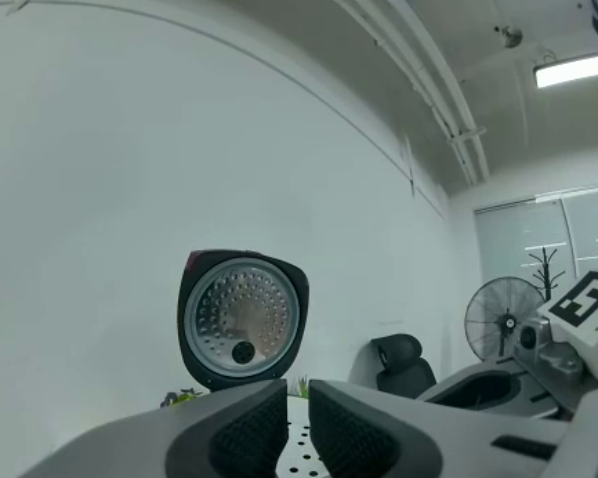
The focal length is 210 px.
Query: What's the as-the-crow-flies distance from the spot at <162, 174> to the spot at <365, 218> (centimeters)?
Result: Approximately 88.6 centimeters.
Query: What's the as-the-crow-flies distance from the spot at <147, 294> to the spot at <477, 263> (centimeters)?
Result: Approximately 295.6 centimeters.
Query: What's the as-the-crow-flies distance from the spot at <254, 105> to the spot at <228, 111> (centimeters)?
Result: Approximately 13.0 centimeters.
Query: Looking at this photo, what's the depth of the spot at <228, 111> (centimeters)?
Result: It's 68.8 centimeters away.
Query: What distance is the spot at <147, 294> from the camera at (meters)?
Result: Maybe 0.417 meters.
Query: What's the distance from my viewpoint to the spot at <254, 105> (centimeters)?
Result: 76.9 centimeters, roughly.
